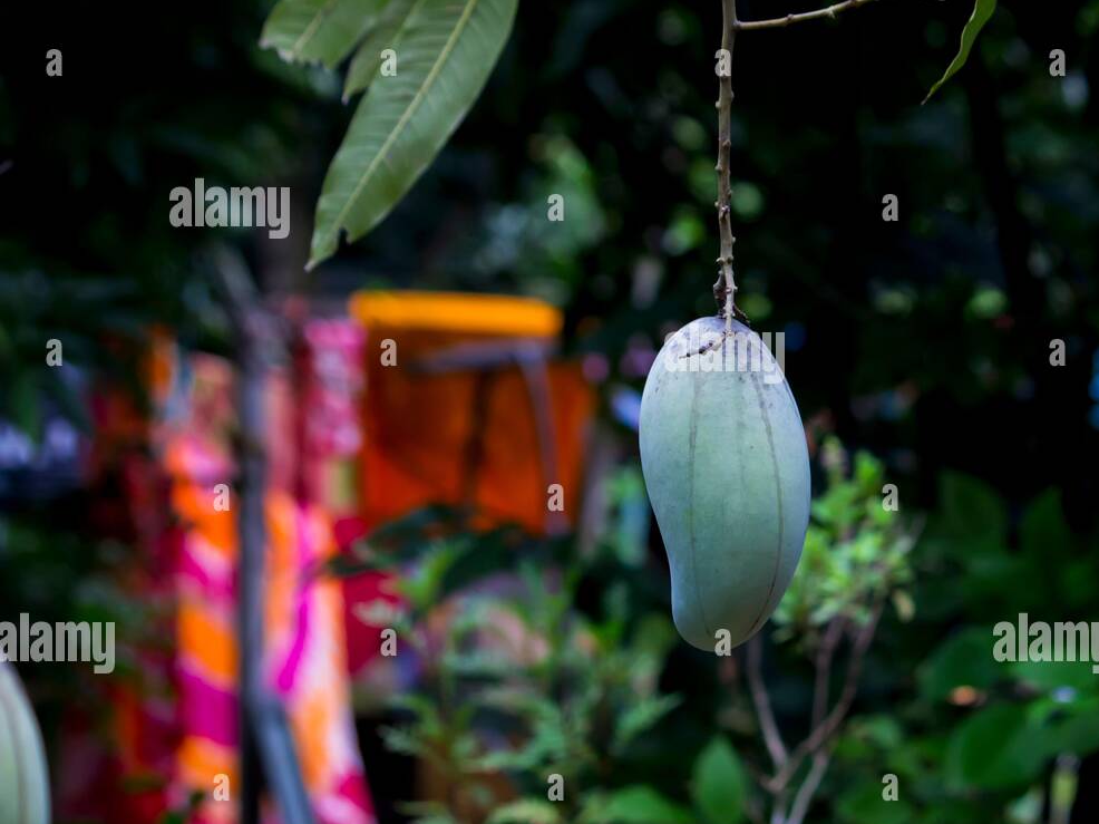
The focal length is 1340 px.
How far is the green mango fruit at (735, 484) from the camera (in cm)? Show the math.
Opposite edges: (695, 320), (758, 632)
True size ≈ 12.0 cm
Size in pixels = √((758 − 695)² + (632 − 320)²) = 318 px
Depth = focal length × true size ÷ size in pixels = 1340 × 12.0 ÷ 318 = 50.6 cm
